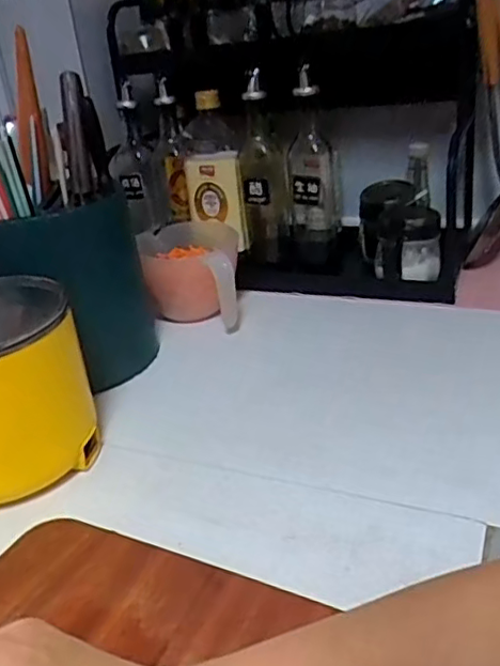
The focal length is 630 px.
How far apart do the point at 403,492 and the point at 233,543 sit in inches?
5.52

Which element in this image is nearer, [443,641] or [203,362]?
[443,641]

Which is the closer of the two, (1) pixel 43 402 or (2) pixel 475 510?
(2) pixel 475 510

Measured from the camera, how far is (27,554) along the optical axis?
1.468 feet

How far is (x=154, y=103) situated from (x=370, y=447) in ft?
2.01

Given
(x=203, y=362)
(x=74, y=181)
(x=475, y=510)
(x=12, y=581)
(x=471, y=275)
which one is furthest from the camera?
(x=471, y=275)

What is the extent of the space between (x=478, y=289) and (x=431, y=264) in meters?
0.12

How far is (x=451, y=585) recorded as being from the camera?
12.85 inches

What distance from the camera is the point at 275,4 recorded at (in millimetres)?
855

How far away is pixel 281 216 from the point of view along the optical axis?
3.212 ft

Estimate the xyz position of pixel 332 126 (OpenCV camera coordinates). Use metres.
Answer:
(0.129, -0.321, 0.975)

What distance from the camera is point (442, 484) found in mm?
513

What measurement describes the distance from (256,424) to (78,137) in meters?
0.36

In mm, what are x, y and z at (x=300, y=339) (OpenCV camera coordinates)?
(61, 7, 763)

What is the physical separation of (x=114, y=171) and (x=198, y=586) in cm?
69.8

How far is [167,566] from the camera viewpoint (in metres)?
0.42

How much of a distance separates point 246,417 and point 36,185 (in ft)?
1.16

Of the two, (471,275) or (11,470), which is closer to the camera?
(11,470)

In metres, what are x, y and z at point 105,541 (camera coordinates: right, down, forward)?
(-0.103, 0.148, 0.450)

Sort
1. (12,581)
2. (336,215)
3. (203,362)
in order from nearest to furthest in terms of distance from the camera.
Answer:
1. (12,581)
2. (203,362)
3. (336,215)

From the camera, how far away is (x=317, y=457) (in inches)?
21.90

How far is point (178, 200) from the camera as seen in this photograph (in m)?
1.06

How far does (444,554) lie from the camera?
44.7cm
